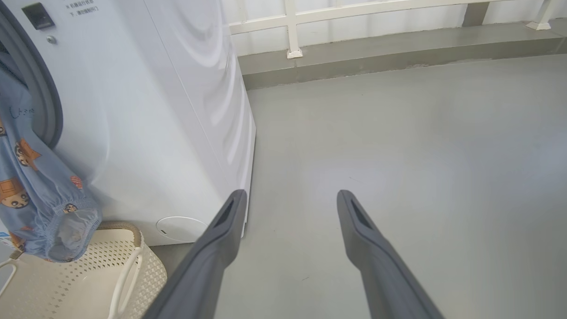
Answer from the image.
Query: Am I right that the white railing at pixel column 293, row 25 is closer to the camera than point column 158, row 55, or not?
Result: No.
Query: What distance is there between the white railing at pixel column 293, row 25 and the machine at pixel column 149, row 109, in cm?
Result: Approximately 82.2 cm.
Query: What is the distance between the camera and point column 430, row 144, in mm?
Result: Approximately 591 mm.
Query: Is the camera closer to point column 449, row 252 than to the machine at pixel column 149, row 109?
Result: No.
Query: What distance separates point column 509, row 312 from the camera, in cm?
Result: Approximately 30.8 cm.
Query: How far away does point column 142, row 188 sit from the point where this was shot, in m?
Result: Approximately 0.349 m.
